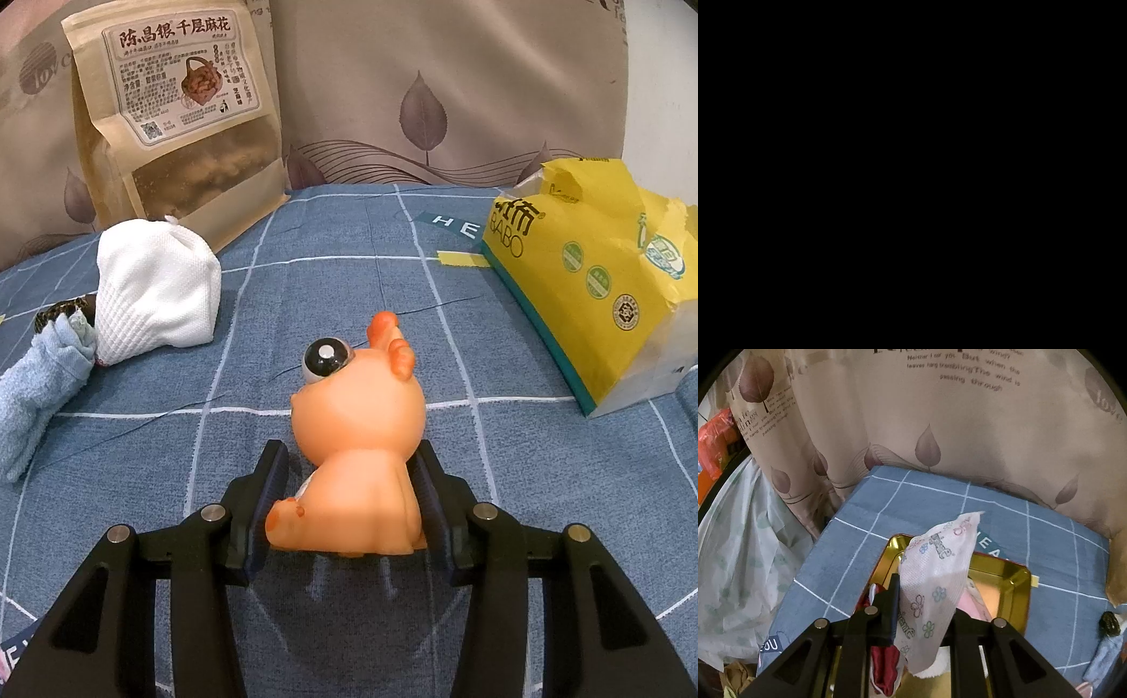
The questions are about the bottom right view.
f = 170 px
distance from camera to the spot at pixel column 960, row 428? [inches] Around 8 inches
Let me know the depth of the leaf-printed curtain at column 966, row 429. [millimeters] Around 204 millimeters
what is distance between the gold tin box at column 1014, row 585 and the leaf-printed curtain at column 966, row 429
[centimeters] Around 23 centimeters
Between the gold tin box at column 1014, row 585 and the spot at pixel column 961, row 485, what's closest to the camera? The gold tin box at column 1014, row 585
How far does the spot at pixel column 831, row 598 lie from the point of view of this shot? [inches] Around 8 inches
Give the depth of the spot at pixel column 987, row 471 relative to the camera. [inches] Around 10 inches
